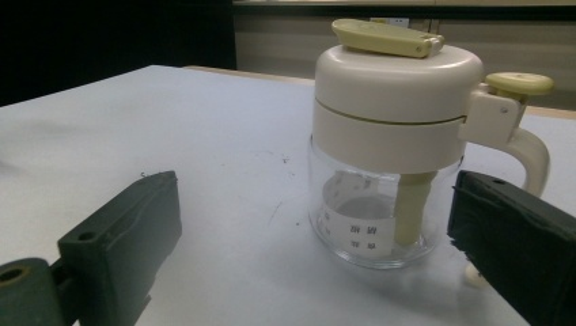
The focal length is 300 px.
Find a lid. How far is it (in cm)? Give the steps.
Pixel: (376, 86)
Edge pixels: (318, 61), (472, 90)
Size in the image = sqrt((472 - 318)**2 + (90 - 61)**2) = 157 px
Physical size ~ 6.7 cm
Distance from the camera = focal length * physical size / size in the image = 300 * 6.7 / 157 = 12.8 cm
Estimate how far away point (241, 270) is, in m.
0.176
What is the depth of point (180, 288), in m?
0.167
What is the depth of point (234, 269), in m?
0.177
